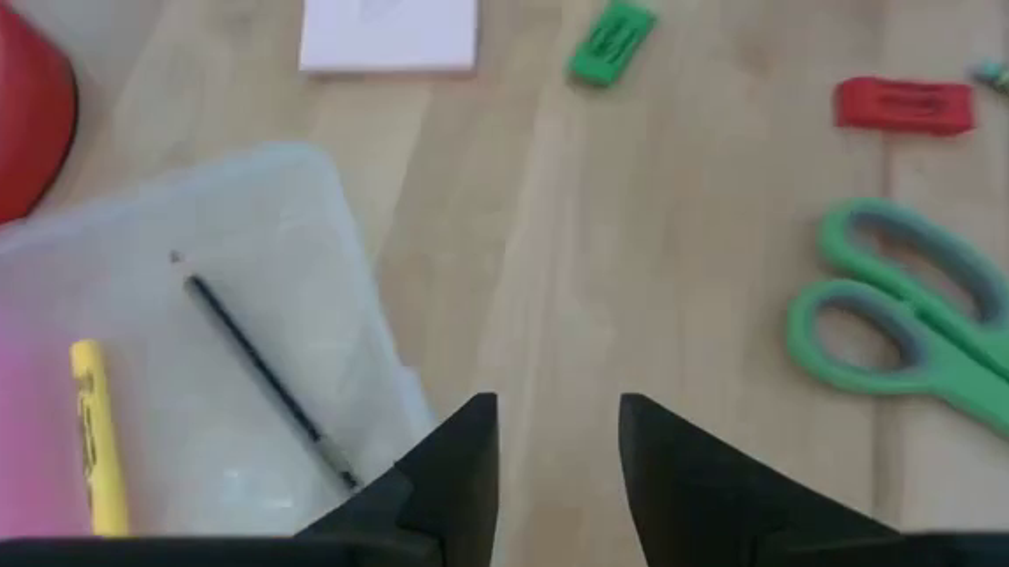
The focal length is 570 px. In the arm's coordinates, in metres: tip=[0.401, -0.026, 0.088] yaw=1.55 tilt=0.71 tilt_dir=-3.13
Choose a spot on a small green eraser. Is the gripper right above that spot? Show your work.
Small green eraser: pixel (620, 29)
Where the gripper would land: (549, 472)
Offset right in the picture ~ 0.035 m
Offset up in the picture ~ 0.183 m
Picture right, in the arm's axes = (cos(yaw), sin(yaw)) = (cos(1.55), sin(1.55)) = (0.021, 1.000)
Picture up, in the arm's axes = (-sin(yaw), cos(yaw)) = (-1.000, 0.021)
Move = offset right * picture right + offset up * picture up = 0.035 * (0.021, 1.000) + 0.183 * (-1.000, 0.021) = (-0.182, 0.039) m
Goal = tip + move = (0.401, -0.026) + (-0.182, 0.039) = (0.219, 0.013) m
Length of the move = sqrt((-0.182)**2 + 0.039**2) = 0.186 m
Lined up (within 0.02 m)? 0.186 >= 0.02, so no
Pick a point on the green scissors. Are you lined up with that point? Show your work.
Green scissors: pixel (972, 363)
Where the gripper would land: (549, 472)
Offset right in the picture ~ 0.142 m
Offset up in the picture ~ 0.033 m
Picture right, in the arm's axes = (cos(yaw), sin(yaw)) = (cos(1.55), sin(1.55)) = (0.021, 1.000)
Picture up, in the arm's axes = (-sin(yaw), cos(yaw)) = (-1.000, 0.021)
Move = offset right * picture right + offset up * picture up = 0.142 * (0.021, 1.000) + 0.033 * (-1.000, 0.021) = (-0.030, 0.143) m
Goal = tip + move = (0.401, -0.026) + (-0.030, 0.143) = (0.371, 0.117) m
Length of the move = sqrt((-0.030)**2 + 0.143**2) = 0.146 m
Lined up (within 0.02 m)? 0.146 >= 0.02, so no
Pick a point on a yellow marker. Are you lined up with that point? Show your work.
Yellow marker: pixel (101, 442)
Where the gripper would land: (549, 472)
Offset right in the picture ~ -0.152 m
Offset up in the picture ~ 0.009 m
Picture right, in the arm's axes = (cos(yaw), sin(yaw)) = (cos(1.55), sin(1.55)) = (0.021, 1.000)
Picture up, in the arm's axes = (-sin(yaw), cos(yaw)) = (-1.000, 0.021)
Move = offset right * picture right + offset up * picture up = -0.152 * (0.021, 1.000) + 0.009 * (-1.000, 0.021) = (-0.012, -0.152) m
Goal = tip + move = (0.401, -0.026) + (-0.012, -0.152) = (0.389, -0.178) m
Length of the move = sqrt((-0.012)**2 + (-0.152)**2) = 0.152 m
Lined up (within 0.02 m)? 0.152 >= 0.02, so no
